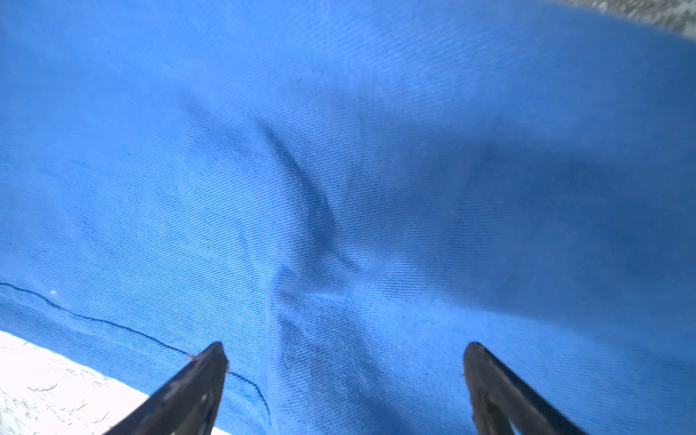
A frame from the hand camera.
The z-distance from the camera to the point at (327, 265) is 0.13 m.
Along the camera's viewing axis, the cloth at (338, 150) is 0.12 m out.
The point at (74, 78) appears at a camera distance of 0.14 m.
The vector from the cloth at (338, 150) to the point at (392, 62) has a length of 0.04 m.
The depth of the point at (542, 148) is 0.11 m.
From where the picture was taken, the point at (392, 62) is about 0.11 m away.
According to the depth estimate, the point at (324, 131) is 0.12 m from the camera.
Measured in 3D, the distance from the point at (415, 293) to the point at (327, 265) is 0.05 m.
